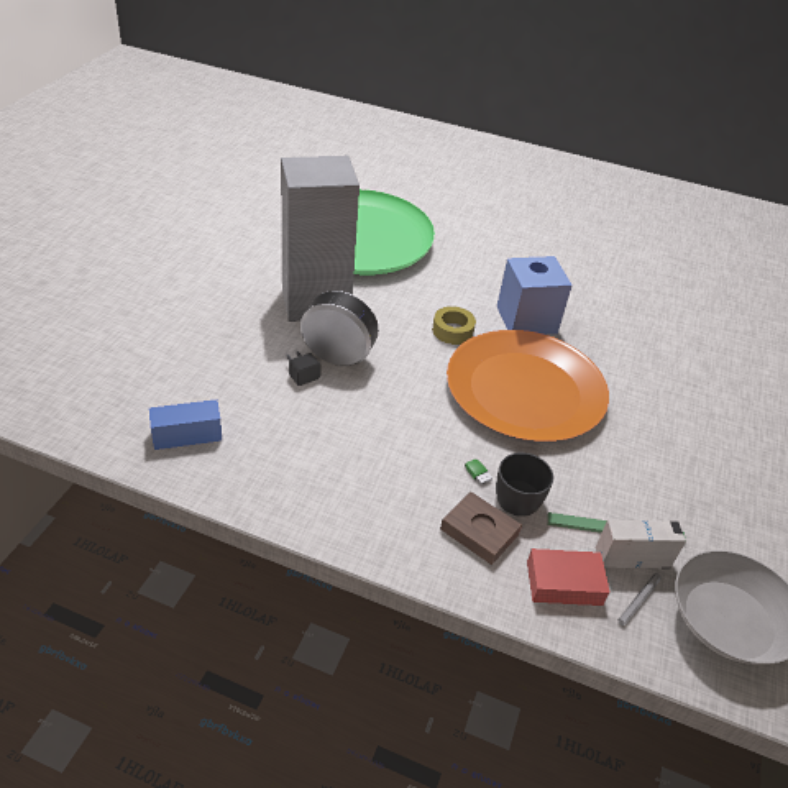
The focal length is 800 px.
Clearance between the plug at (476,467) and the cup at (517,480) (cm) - 0.9 cm
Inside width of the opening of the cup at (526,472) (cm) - 5.0 cm
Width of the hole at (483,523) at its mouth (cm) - 2.4 cm
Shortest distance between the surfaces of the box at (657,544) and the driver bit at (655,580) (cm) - 0.7 cm
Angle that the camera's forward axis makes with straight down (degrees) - 47°
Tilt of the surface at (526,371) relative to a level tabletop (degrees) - 0°
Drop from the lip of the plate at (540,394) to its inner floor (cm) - 1.2 cm
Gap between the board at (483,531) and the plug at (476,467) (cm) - 2.4 cm
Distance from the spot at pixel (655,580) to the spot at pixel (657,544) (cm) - 3.6 cm
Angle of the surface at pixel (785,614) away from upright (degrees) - 36°
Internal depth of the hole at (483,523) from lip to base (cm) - 0.5 cm
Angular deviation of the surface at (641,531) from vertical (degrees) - 89°
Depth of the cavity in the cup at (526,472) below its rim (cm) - 3.6 cm
